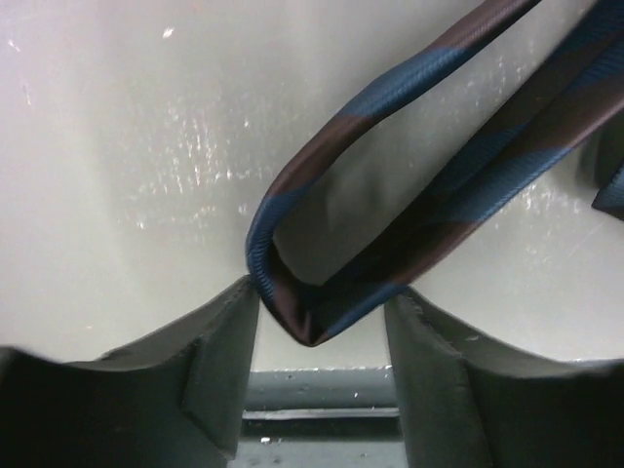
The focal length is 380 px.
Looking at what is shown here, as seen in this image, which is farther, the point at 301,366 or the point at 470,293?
the point at 301,366

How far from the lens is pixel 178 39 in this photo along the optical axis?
0.13 metres

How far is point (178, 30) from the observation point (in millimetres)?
130

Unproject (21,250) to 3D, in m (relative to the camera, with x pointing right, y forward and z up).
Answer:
(-0.133, 0.170, -0.007)

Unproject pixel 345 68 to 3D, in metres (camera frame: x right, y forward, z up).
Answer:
(0.010, 0.127, 0.056)

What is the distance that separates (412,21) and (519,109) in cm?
4.4

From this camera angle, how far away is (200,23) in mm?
128

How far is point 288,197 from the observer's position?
0.391 ft

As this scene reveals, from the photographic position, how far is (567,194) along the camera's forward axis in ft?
0.43

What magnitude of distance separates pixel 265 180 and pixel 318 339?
0.203ft

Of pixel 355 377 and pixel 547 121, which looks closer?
pixel 547 121

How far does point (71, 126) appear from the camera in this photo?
14.7 cm

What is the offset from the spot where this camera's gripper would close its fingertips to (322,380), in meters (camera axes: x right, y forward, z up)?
(0.001, 0.027, -0.049)

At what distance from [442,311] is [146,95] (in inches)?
4.95

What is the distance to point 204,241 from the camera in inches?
6.14

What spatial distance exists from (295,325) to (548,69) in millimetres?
116

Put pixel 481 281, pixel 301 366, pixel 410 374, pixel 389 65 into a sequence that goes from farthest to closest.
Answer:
pixel 301 366, pixel 481 281, pixel 389 65, pixel 410 374

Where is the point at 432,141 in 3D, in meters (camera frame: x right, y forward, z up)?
(0.040, 0.131, 0.032)

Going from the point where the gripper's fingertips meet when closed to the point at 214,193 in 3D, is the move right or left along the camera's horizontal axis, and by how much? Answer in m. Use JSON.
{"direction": "left", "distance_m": 0.041}

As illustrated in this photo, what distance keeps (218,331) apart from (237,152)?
2.84 inches

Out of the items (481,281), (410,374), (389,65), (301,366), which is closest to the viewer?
(410,374)

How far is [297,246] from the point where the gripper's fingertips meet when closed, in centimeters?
1.7

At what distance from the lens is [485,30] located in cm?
10.7

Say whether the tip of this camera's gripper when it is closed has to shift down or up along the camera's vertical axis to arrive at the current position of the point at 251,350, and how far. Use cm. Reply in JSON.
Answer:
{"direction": "down", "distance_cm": 2.2}

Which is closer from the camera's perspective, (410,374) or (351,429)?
(410,374)

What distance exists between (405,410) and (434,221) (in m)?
0.06

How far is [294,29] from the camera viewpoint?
125mm
